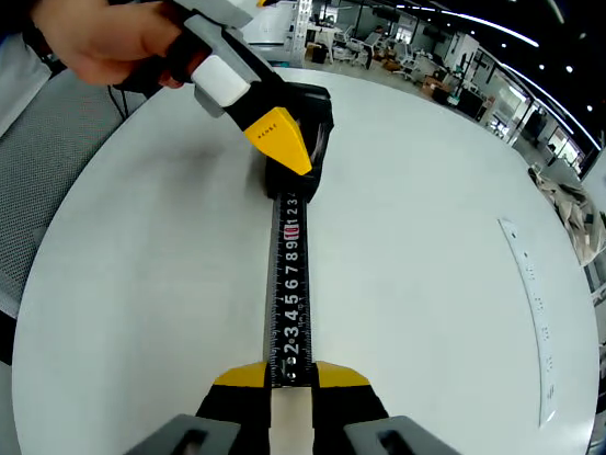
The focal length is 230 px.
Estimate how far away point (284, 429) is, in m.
0.106
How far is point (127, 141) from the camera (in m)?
0.228
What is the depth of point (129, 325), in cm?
12.4
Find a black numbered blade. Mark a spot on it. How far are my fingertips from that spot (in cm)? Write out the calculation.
Where the fingertips would meet: pixel (300, 359), depth ≈ 12.5 cm
Black numbered blade: pixel (290, 314), depth ≈ 12.6 cm
Forward = object depth - fingertip depth = 12.6 - 12.5 = 0.1 cm
Right of the fingertips ≈ -0.5 cm
Down from the fingertips ≈ -2.8 cm
Distance = √(forward² + right² + down²) = √(0.1² + (-0.5)² + (-2.8)²) = 2.8 cm
